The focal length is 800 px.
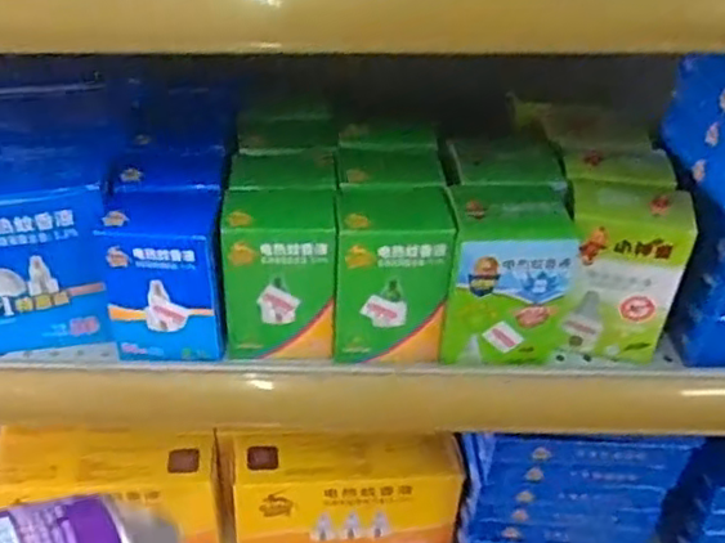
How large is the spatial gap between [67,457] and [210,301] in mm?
238

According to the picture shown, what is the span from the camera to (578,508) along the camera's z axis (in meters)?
0.62

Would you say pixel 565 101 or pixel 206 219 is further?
pixel 565 101

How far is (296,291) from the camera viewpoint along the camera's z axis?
0.48 metres

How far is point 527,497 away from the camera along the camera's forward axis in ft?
1.98

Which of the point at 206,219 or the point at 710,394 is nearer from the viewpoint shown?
the point at 206,219

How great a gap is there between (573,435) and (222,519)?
29.4cm

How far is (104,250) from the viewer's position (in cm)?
44.4

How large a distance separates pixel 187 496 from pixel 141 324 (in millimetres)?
191

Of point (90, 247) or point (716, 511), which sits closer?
point (90, 247)

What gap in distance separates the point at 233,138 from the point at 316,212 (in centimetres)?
10.5

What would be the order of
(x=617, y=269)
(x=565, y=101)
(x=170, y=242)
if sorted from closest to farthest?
(x=170, y=242) → (x=617, y=269) → (x=565, y=101)

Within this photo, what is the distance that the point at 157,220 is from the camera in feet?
1.48

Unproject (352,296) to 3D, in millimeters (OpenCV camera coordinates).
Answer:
(-7, 15, 478)

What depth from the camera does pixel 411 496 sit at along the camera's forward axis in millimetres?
628

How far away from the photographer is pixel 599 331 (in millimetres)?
517

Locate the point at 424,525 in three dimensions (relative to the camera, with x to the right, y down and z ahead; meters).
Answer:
(0.049, 0.206, 0.647)

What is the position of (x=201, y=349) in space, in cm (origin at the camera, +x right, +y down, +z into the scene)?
(-10.1, 4.9, 49.2)

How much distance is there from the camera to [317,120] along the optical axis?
551 millimetres

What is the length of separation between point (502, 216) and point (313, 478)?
0.918 feet

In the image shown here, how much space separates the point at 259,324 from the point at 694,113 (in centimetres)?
29.4

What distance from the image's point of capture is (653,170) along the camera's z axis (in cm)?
51.5

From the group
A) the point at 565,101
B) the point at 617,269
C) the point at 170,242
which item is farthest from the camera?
the point at 565,101
